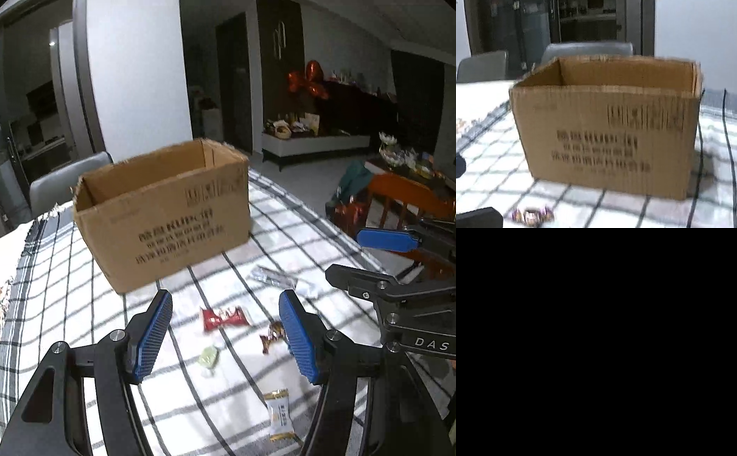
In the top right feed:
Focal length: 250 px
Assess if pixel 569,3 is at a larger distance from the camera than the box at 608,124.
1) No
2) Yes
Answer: 2
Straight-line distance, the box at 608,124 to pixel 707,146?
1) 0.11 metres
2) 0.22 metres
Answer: 2
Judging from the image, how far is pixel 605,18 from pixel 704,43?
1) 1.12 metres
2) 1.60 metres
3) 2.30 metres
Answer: 3
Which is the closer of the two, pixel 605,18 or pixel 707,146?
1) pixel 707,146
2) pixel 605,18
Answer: 1
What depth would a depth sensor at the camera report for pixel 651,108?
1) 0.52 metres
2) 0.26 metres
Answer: 2
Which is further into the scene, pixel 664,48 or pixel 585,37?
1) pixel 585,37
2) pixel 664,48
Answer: 1
